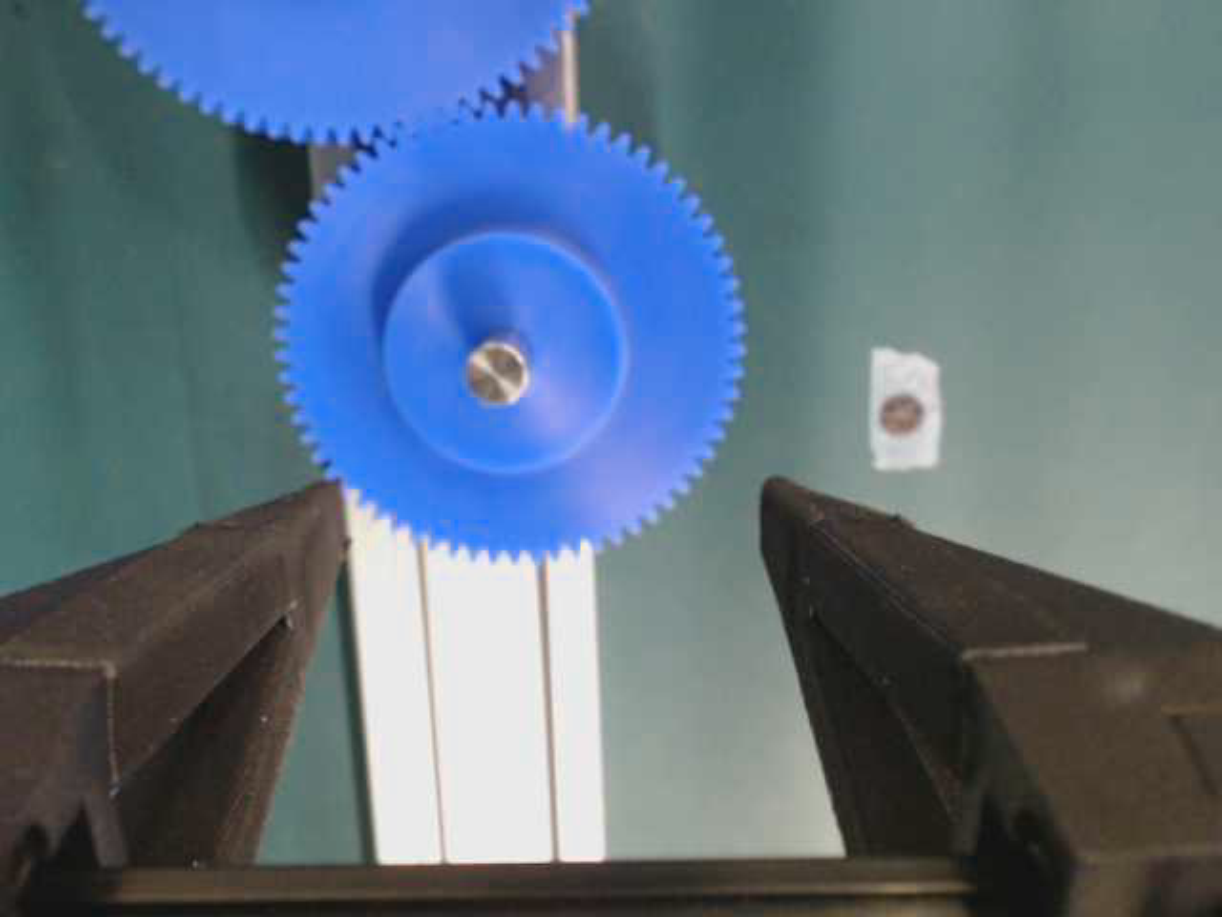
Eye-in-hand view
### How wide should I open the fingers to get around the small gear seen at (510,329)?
About 99mm across.

